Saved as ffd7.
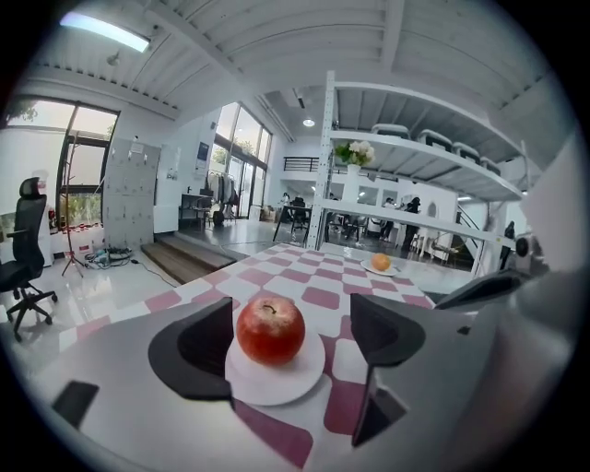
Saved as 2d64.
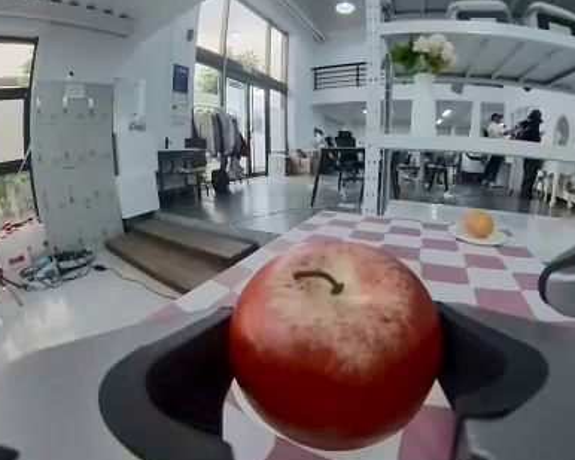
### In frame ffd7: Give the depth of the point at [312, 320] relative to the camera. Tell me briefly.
The estimated depth of the point at [312, 320] from the camera is 22.5 cm.

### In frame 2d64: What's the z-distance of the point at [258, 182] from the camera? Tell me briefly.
Along the camera's viewing axis, the point at [258, 182] is 484.5 cm out.

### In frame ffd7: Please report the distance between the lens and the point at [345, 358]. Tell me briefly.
The range from the camera to the point at [345, 358] is 14.8 cm.

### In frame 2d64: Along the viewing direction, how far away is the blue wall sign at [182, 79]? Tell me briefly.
The camera sees the blue wall sign at [182, 79] at a depth of 301.0 cm.

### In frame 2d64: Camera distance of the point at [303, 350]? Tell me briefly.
Along the camera's viewing axis, the point at [303, 350] is 7.1 cm out.

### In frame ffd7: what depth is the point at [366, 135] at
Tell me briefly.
The point at [366, 135] lies at roughly 65.6 cm from the camera.

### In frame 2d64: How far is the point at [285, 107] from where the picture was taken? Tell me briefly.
The point at [285, 107] is at a depth of 573.3 cm.

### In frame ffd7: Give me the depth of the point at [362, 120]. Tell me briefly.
Measured from the camera, the point at [362, 120] is 100.7 cm away.

